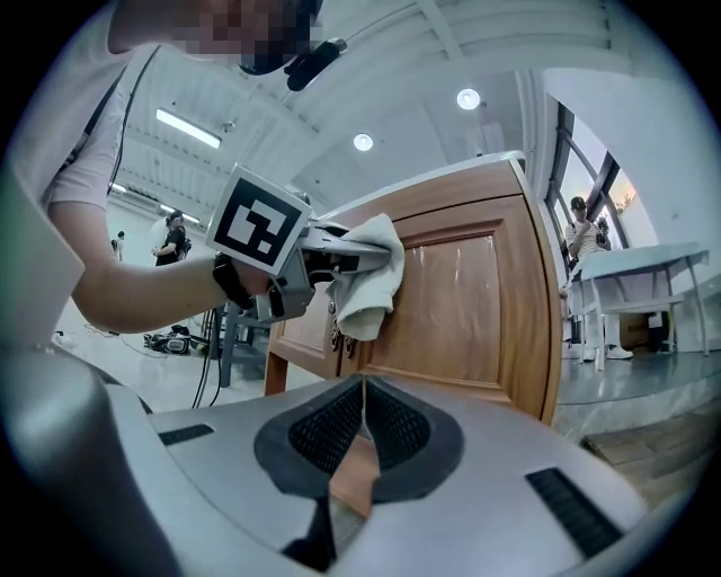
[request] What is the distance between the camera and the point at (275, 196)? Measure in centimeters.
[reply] Approximately 10.9cm.
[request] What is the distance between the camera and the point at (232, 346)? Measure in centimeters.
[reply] Approximately 91.3cm.
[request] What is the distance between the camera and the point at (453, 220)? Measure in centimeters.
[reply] Approximately 21.7cm.
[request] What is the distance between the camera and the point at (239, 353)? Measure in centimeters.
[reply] Approximately 102.5cm.
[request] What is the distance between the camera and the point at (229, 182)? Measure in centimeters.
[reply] Approximately 9.2cm.
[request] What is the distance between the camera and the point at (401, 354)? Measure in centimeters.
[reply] Approximately 22.5cm.
